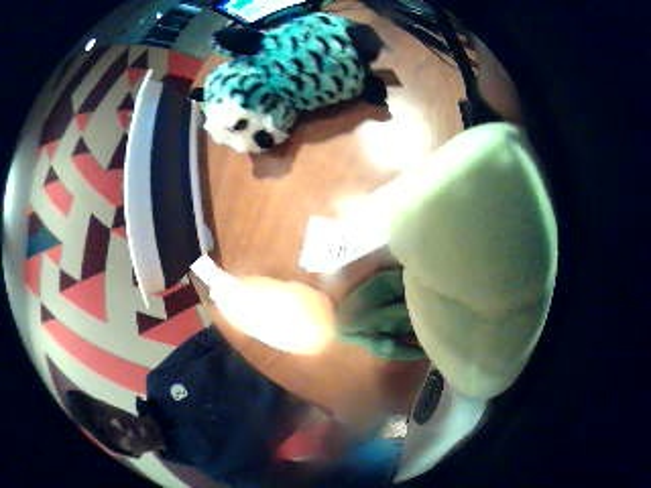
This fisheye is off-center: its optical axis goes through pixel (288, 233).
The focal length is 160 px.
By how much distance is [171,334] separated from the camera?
0.947m

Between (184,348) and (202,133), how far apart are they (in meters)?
0.626

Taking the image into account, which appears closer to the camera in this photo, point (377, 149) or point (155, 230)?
point (377, 149)

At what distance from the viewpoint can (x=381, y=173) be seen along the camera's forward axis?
0.110 m

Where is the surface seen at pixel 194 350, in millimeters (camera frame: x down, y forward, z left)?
(391, 393, 314)

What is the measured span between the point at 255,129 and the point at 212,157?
0.477ft

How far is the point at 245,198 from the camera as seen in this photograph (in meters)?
0.188

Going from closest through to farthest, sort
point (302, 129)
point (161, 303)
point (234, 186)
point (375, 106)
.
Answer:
point (375, 106)
point (302, 129)
point (234, 186)
point (161, 303)

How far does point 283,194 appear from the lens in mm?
159

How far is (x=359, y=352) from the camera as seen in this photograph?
5.35 inches

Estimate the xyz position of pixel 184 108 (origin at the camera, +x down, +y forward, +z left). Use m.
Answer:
(-0.208, 0.184, 0.174)

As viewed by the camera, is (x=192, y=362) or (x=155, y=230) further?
(x=192, y=362)

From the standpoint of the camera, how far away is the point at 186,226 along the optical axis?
0.631 feet

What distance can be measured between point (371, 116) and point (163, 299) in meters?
1.741

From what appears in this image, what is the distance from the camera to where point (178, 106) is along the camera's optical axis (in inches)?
6.81

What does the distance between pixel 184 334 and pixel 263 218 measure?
1465mm

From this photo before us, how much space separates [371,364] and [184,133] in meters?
0.400

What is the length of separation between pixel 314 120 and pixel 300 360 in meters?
0.292

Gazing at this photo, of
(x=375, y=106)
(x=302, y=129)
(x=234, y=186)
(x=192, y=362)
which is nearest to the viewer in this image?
(x=375, y=106)

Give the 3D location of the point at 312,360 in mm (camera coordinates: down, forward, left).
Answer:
(169, 170, -31)

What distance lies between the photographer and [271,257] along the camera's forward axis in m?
0.177

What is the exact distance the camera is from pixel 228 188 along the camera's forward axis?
7.99 inches

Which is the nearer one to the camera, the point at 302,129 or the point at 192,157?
the point at 302,129
